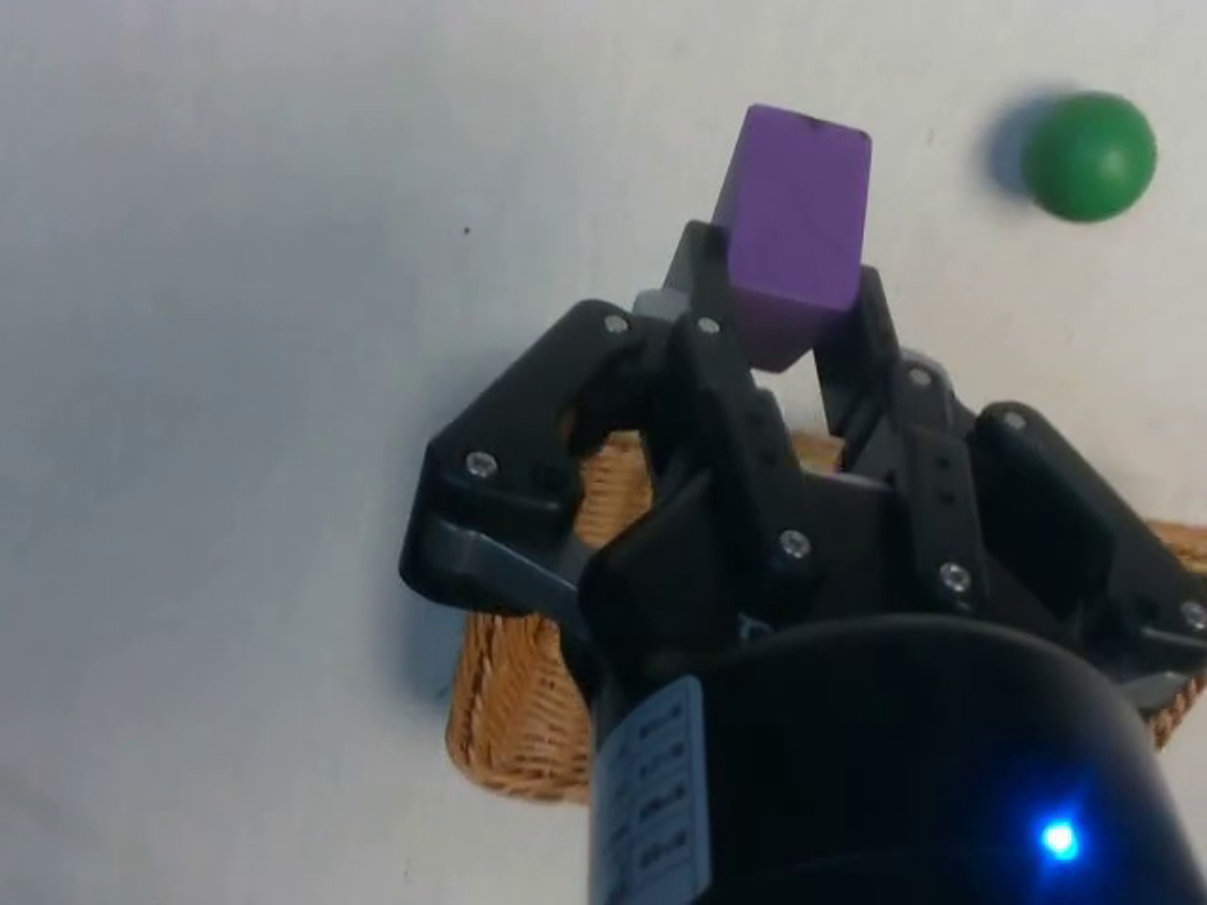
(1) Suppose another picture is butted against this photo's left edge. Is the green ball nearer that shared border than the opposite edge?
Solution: no
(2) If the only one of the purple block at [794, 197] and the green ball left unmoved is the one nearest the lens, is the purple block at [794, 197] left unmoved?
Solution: yes
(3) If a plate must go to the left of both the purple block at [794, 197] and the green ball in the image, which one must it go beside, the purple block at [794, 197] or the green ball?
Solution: the purple block
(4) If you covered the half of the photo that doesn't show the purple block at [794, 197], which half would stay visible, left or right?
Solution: right
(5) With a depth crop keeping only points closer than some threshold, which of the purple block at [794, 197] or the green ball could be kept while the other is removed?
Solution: the purple block
